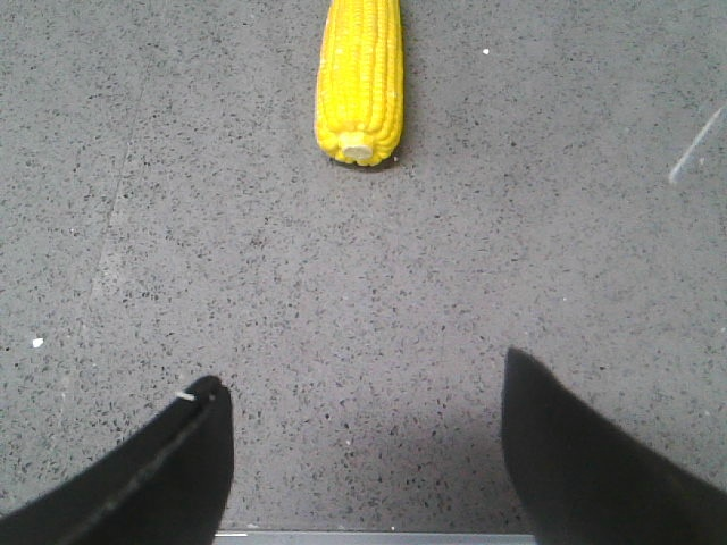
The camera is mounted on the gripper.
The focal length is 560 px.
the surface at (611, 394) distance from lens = 27.7 cm
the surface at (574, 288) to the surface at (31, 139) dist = 33.1 cm
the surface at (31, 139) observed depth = 34.4 cm
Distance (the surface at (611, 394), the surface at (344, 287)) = 14.4 cm
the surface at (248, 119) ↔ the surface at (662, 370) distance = 27.5 cm
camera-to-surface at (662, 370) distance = 28.3 cm
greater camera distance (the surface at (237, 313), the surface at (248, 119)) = the surface at (248, 119)
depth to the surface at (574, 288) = 30.3 cm
